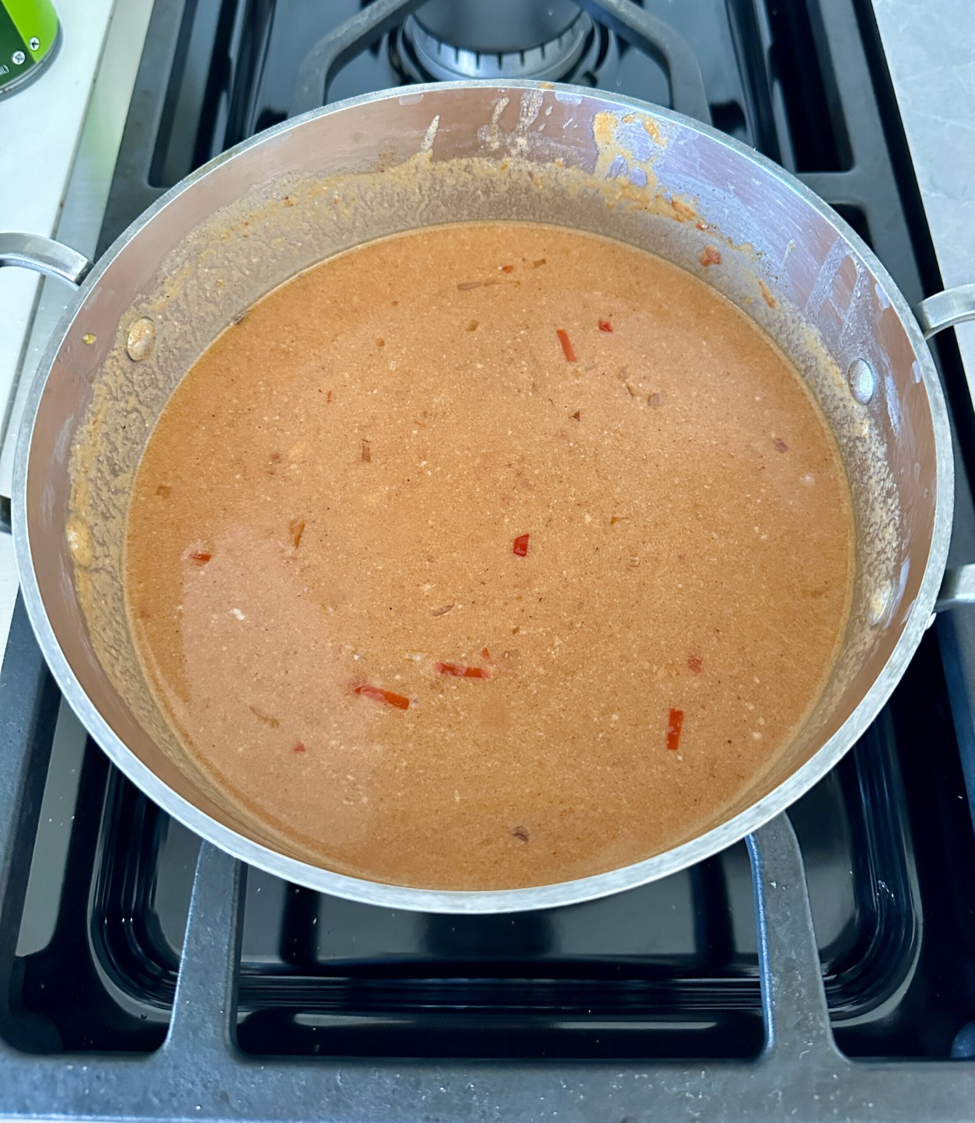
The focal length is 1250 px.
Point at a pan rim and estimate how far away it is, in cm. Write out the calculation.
Pixel: (551, 889)
Edges: (38, 634), (948, 532)
Size in pixels = sqrt((948 - 38)**2 + (634 - 532)**2) = 916 px
True size ~ 29.5 cm
Depth = focal length * true size / size in pixels = 1250 * 29.5 / 916 = 40.3 cm
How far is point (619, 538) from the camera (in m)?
0.520
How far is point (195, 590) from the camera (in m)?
0.518
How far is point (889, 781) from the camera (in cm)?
45.6
